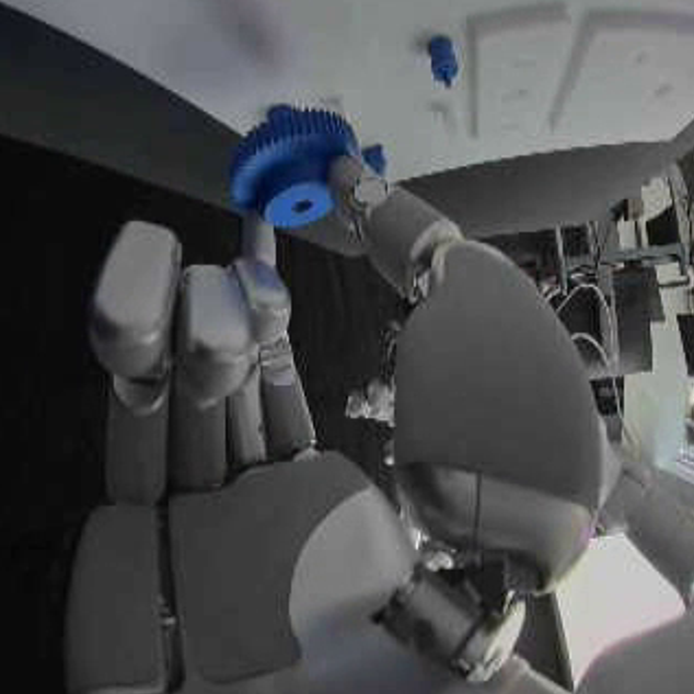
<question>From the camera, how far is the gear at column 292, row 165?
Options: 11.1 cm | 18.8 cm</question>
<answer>11.1 cm</answer>
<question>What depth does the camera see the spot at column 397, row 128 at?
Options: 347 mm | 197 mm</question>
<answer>197 mm</answer>
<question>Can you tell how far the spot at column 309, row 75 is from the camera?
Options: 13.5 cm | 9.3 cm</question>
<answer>13.5 cm</answer>
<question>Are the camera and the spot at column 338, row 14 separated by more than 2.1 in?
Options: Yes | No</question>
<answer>Yes</answer>
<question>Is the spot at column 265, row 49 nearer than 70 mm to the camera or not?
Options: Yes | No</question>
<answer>No</answer>
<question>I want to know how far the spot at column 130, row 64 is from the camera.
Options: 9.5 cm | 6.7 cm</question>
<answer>9.5 cm</answer>
